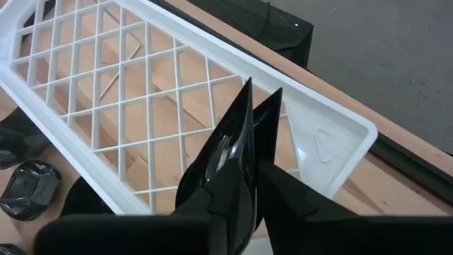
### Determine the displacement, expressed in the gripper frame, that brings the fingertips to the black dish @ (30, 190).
Left: 0.296 m; down: 0.143 m; forward: 0.181 m.

